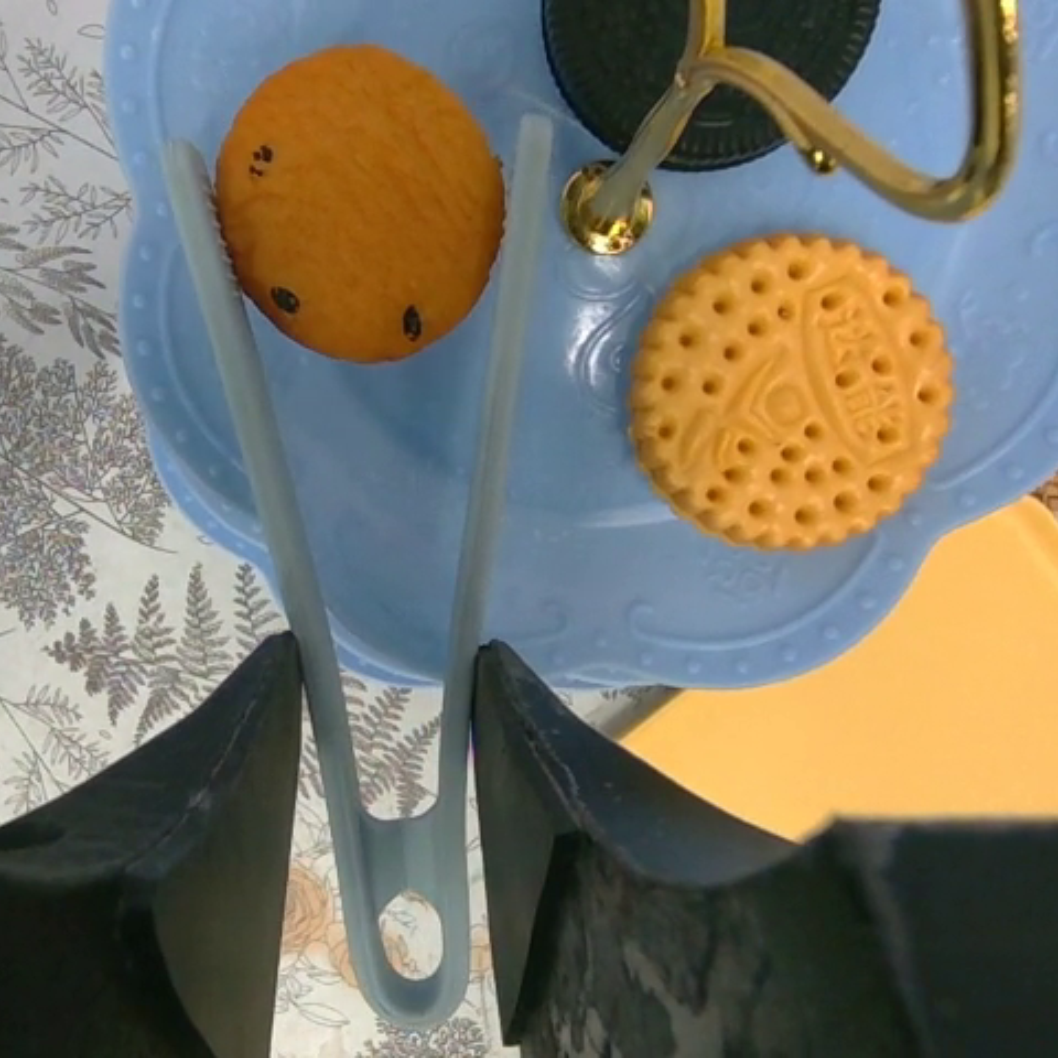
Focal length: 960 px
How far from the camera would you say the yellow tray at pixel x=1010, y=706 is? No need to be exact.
That's 0.35 metres.
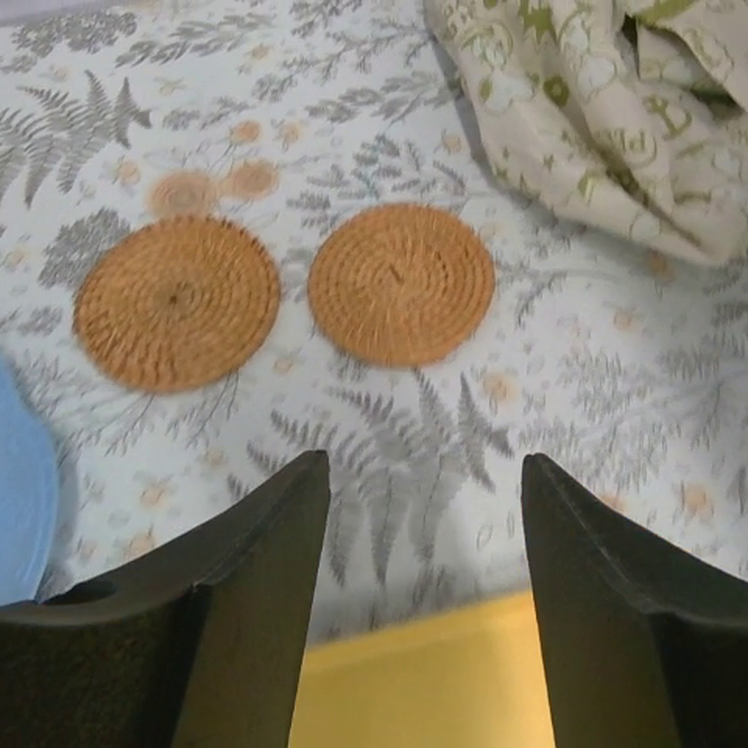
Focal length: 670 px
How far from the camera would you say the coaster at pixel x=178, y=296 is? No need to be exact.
That's 0.35 metres.
